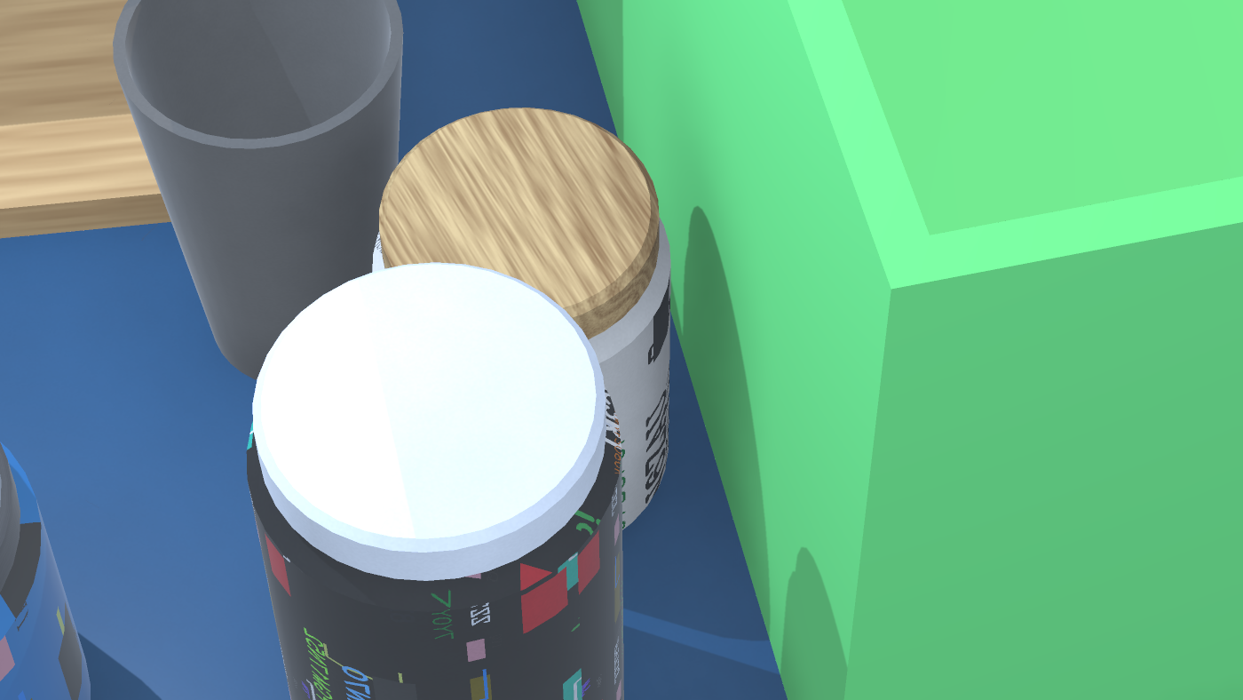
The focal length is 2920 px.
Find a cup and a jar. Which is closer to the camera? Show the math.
Cup: at (274, 191), depth: about 70.8 cm
Jar: at (439, 494), depth: about 60.0 cm
Compare the depths: 60.0 < 70.8
Closer: jar
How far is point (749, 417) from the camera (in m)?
0.709
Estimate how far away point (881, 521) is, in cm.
59.7
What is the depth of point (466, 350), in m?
0.621
